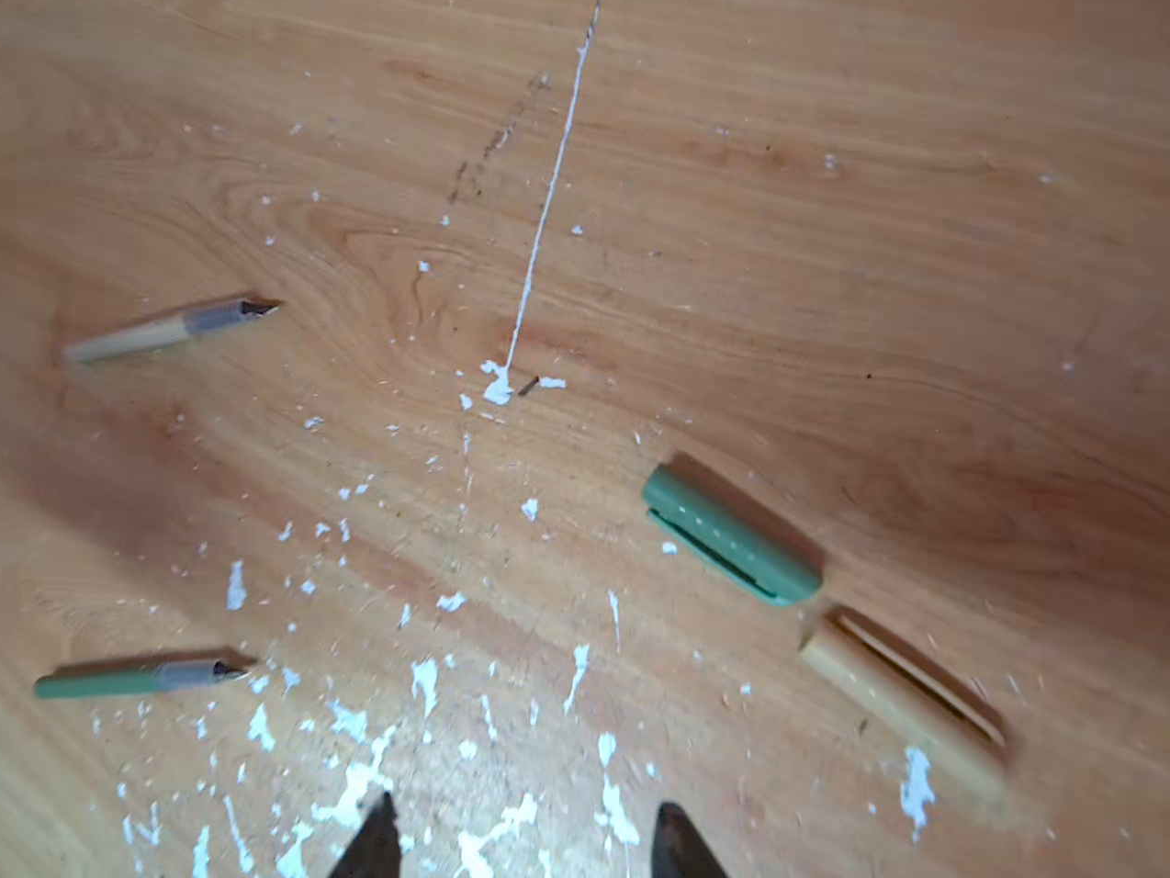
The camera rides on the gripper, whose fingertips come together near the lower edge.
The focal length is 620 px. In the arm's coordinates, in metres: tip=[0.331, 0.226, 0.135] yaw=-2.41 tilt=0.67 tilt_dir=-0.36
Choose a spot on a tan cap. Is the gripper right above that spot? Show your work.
Tan cap: at (904, 692)
Going straight down, the gripper lands at: (650, 697)
Offset right in the image: about 0.072 m
Offset up in the image: about 0.008 m
Image right, in the arm's axes = (cos(yaw), sin(yaw)) = (cos(-2.41), sin(-2.41)) = (-0.744, -0.668)
Image up, in the arm's axes = (-sin(yaw), cos(yaw)) = (0.668, -0.744)
Move = offset right * image right + offset up * image up = 0.072 * (-0.744, -0.668) + 0.008 * (0.668, -0.744) = (-0.048, -0.054) m
Goal = tip + move = (0.331, 0.226) + (-0.048, -0.054) = (0.283, 0.172) m
Length of the move = sqrt((-0.048)^2 + (-0.054)^2) = 0.072 m
Lined up (within 0.02 m)? 0.072 >= 0.02, so no
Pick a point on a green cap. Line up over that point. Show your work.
Green cap: at (728, 534)
Going straight down, the gripper lands at: (650, 697)
Offset right in the image: about 0.026 m
Offset up in the image: about 0.050 m
Image right, in the arm's axes = (cos(yaw), sin(yaw)) = (cos(-2.41), sin(-2.41)) = (-0.744, -0.668)
Image up, in the arm's axes = (-sin(yaw), cos(yaw)) = (0.668, -0.744)
Move = offset right * image right + offset up * image up = 0.026 * (-0.744, -0.668) + 0.050 * (0.668, -0.744) = (0.014, -0.055) m
Goal = tip + move = (0.331, 0.226) + (0.014, -0.055) = (0.345, 0.171) m
Length of the move = sqrt(0.014^2 + (-0.055)^2) = 0.057 m
Lined up before moving (within 0.02 m)? 0.057 >= 0.02, so no
